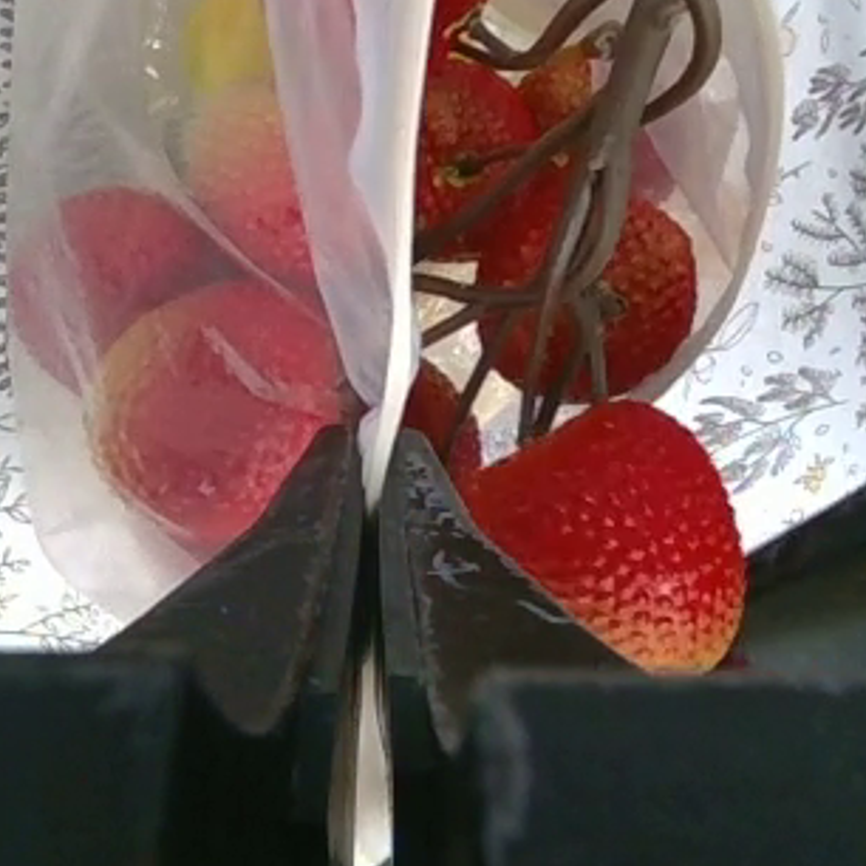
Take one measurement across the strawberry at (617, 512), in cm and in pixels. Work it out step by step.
Actual size ≈ 3.7 cm
Edges: (542, 437), (738, 633)
Apparent size = √((738 - 542)² + (633 - 437)²) = 277 px
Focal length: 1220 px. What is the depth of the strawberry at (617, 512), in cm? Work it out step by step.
Depth = focal length · actual size / apparent size = 1220 · 3.7 / 277 = 16.3 cm
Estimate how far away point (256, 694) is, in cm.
7.2
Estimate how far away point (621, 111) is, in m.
0.17
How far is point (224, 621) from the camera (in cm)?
8.6
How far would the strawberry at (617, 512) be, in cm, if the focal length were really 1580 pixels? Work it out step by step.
Depth = focal length · actual size / apparent size = 1580 · 3.7 / 277 = 21.1 cm
